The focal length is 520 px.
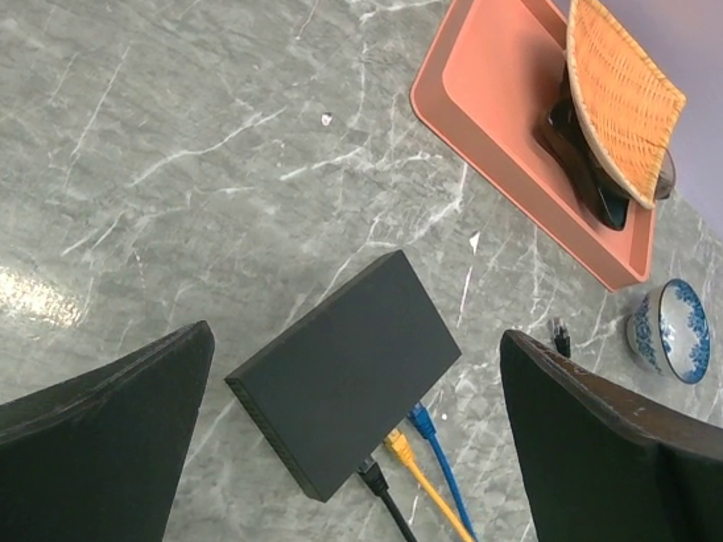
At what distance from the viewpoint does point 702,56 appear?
22.60 inches

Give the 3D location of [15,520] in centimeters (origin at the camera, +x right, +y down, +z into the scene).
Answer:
(-4.7, 3.4, 7.0)

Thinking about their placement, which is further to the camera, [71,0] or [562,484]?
[71,0]

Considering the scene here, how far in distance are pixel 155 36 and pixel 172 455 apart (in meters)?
0.308

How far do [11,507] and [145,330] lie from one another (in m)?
0.251

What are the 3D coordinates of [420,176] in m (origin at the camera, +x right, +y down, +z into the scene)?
(0.052, -0.084, 0.455)

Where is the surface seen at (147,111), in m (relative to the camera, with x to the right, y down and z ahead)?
(-0.136, -0.101, 0.330)

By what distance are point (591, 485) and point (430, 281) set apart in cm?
35.6

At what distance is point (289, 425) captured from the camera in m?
0.319

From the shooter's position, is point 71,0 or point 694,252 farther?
point 694,252

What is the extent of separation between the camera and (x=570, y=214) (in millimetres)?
512

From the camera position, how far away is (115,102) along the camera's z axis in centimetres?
32.0

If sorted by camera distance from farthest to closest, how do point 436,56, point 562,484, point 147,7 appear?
point 436,56
point 147,7
point 562,484

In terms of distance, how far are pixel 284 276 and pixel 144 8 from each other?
198 mm

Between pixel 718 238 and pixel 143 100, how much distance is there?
86.1 centimetres

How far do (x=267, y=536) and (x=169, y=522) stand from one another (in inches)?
2.47

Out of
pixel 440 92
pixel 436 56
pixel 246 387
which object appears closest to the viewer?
pixel 246 387

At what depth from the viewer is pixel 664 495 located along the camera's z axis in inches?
2.52

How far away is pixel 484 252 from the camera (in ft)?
1.592

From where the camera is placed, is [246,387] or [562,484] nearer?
[562,484]

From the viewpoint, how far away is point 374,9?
0.459 meters

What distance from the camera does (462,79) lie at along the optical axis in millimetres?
489

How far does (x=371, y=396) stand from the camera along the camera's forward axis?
356 millimetres
